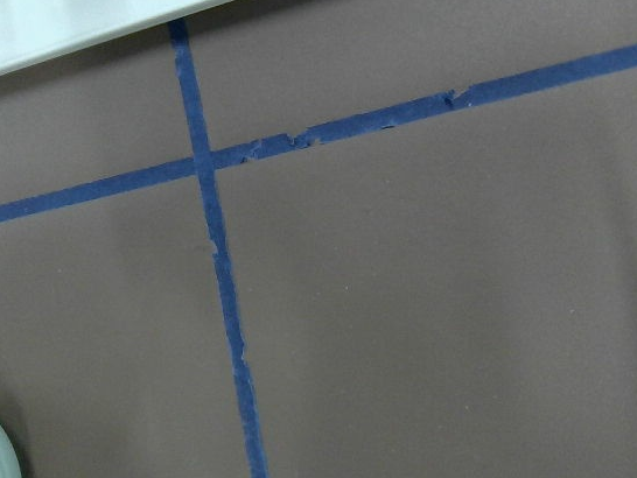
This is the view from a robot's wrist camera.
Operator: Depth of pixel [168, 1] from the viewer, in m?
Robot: Estimated at 0.29 metres.
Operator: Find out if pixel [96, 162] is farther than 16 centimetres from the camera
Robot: Yes
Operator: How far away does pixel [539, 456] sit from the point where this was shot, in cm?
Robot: Around 25 centimetres.
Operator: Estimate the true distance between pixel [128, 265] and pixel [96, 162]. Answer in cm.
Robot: Straight line: 6 centimetres.
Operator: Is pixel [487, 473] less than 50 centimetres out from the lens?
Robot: Yes
